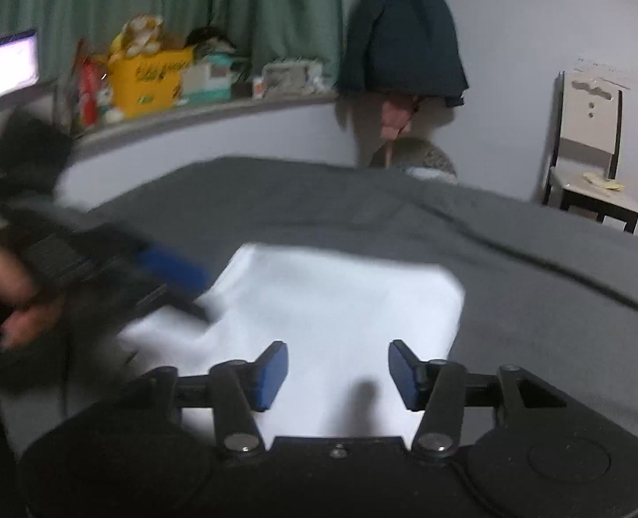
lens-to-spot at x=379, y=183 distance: 628 mm
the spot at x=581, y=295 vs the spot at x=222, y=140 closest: the spot at x=581, y=295
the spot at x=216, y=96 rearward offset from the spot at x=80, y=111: 260 mm
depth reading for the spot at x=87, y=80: 787 mm
